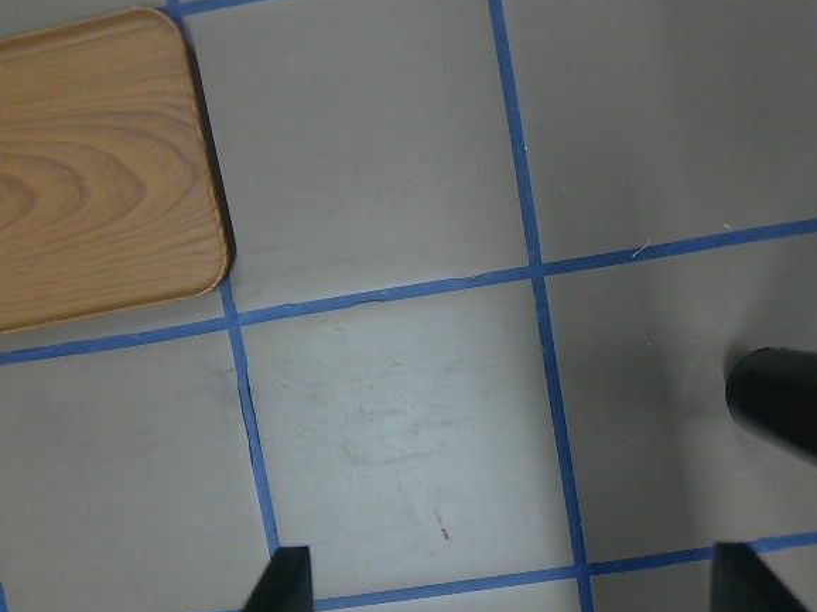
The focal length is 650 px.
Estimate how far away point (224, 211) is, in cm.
50.7
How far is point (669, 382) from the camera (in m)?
0.50
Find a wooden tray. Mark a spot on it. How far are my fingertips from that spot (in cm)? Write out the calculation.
Where the fingertips would meet: at (506, 559), depth ≈ 16.0 cm
Wooden tray: at (110, 219), depth ≈ 50.9 cm
Forward = object depth - fingertip depth = 50.9 - 16.0 = 34.9 cm
Right of the fingertips ≈ -28.3 cm
Down from the fingertips ≈ -13.7 cm
Distance = √(forward² + right² + down²) = √(34.9² + (-28.3)² + (-13.7)²) = 47.0 cm
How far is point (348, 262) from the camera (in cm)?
50.5
